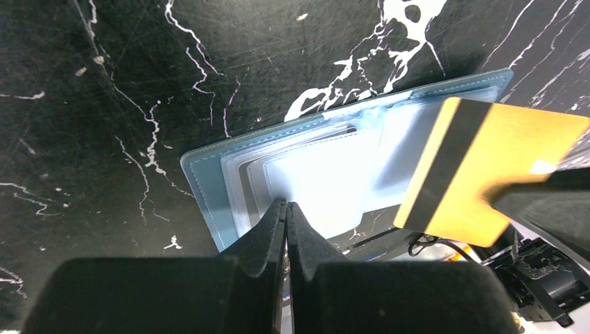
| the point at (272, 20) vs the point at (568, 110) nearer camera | The point at (272, 20) |
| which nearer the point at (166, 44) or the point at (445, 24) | The point at (166, 44) |
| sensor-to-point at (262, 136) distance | 11.5cm |
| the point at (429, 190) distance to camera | 15.2cm |
